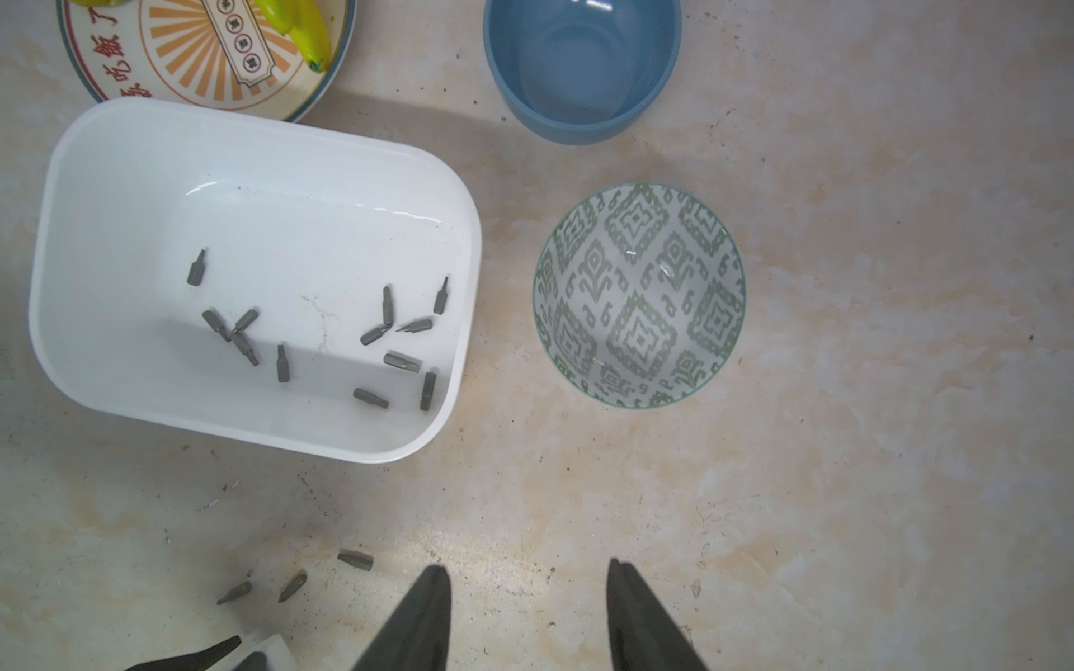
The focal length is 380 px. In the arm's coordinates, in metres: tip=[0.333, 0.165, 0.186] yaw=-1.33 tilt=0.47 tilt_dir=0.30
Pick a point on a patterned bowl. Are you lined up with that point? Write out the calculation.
Patterned bowl: at (640, 296)
Where the gripper would land: (546, 430)
Gap right in the image ≈ 0.063 m
Gap up in the image ≈ 0.088 m
Image right, in the arm's axes = (cos(yaw), sin(yaw)) = (cos(-1.33), sin(-1.33)) = (0.238, -0.971)
Image up, in the arm's axes = (-sin(yaw), cos(yaw)) = (0.971, 0.238)
Move = gap right × image right + gap up × image up = 0.063 × (0.238, -0.971) + 0.088 × (0.971, 0.238) = (0.100, -0.040) m
New position = tip + move = (0.333, 0.165) + (0.100, -0.040) = (0.433, 0.125) m
Length of the move = √(0.100² + (-0.040)²) = 0.108 m
Lined up (within 0.02 m)? 0.108 ≥ 0.02, so no
